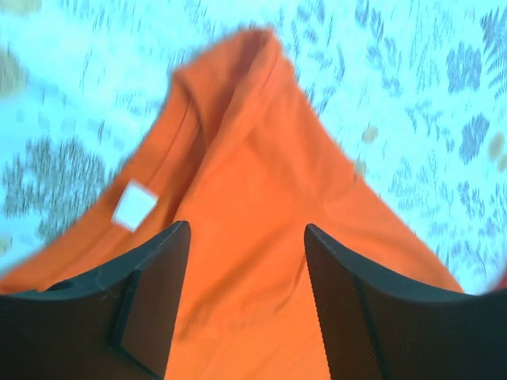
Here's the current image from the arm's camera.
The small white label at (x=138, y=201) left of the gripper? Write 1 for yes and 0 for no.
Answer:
1
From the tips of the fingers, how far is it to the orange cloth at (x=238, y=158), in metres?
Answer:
Around 0.082 m.
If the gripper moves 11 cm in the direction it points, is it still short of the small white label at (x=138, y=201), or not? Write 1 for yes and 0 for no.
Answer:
0
